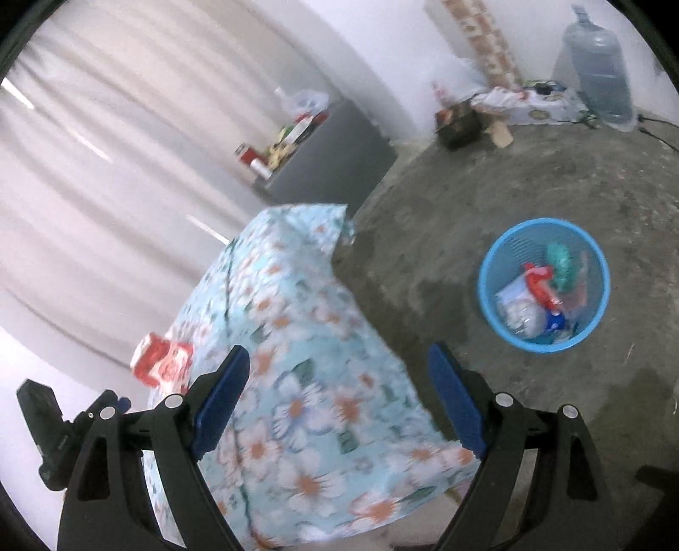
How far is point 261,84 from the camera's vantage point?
3.359 ft

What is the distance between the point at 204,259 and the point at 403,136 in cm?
120.3

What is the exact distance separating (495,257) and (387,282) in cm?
46.6

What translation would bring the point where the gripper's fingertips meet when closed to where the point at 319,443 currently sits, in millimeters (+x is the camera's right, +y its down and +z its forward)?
(-16, 97, 55)

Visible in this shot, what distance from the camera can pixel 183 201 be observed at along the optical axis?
3.426ft

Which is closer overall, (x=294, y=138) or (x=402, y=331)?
(x=402, y=331)

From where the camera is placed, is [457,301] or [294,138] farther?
[294,138]

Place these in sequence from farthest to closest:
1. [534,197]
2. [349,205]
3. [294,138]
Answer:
[349,205], [294,138], [534,197]

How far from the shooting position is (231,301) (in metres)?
0.422

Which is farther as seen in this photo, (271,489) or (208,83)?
(208,83)

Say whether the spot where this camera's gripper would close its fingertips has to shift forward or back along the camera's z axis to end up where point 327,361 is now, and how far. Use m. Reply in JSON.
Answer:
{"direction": "forward", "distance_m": 0.131}

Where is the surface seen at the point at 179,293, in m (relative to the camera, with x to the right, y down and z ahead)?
(-0.862, 0.071, 1.251)

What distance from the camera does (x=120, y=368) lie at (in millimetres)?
1151

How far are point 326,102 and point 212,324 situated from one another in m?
1.150

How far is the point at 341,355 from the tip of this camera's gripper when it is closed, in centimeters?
16.5

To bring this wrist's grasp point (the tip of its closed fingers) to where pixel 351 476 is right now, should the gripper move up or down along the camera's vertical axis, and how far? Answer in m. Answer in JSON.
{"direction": "down", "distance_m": 0.118}

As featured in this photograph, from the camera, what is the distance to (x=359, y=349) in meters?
0.334

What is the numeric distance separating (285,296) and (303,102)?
1172mm

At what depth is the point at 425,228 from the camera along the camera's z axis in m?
0.876

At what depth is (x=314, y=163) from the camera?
1012mm

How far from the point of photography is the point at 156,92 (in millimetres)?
778

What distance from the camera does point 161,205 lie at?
39.38 inches

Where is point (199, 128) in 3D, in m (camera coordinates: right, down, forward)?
(-0.675, -0.749, 0.997)

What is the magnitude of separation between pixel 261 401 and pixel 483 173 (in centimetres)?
97.1

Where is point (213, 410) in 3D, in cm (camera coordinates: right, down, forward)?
(-4.2, 4.4, 7.3)

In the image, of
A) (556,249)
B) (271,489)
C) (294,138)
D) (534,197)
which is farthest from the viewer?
(294,138)

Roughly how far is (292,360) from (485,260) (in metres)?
0.393
